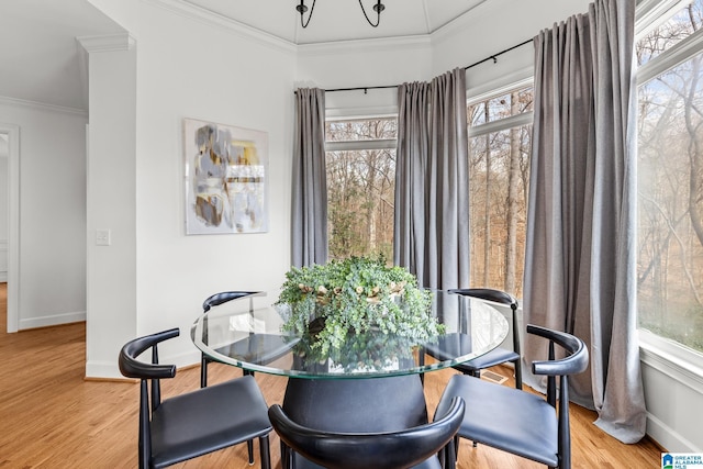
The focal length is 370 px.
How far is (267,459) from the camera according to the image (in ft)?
4.61

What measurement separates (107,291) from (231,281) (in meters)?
0.94

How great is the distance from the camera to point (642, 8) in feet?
6.75

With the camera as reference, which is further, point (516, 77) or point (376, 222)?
point (376, 222)

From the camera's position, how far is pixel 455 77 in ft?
10.7

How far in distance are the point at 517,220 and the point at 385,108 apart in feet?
5.52

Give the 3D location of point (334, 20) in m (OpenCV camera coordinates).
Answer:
(-0.17, -2.09, 3.61)

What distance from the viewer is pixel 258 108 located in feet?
11.5

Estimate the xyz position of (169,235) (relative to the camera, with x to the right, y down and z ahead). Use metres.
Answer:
(-1.48, 0.01, 3.01)

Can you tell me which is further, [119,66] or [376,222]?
[376,222]

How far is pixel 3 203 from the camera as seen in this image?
7.52m

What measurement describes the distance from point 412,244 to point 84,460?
276cm

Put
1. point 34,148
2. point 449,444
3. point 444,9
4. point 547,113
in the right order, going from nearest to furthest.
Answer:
point 449,444, point 547,113, point 444,9, point 34,148

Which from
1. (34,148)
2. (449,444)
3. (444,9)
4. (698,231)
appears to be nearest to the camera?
(449,444)

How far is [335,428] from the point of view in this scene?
4.28ft

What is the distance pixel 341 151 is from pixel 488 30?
67.9 inches

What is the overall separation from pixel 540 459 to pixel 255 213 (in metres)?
2.88

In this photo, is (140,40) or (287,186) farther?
(287,186)

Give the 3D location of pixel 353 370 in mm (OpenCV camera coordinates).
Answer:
(5, 430, 1166)

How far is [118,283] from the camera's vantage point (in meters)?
2.82

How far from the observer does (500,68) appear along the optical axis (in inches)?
120

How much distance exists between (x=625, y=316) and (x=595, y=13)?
1.79 metres

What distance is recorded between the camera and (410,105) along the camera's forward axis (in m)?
3.55
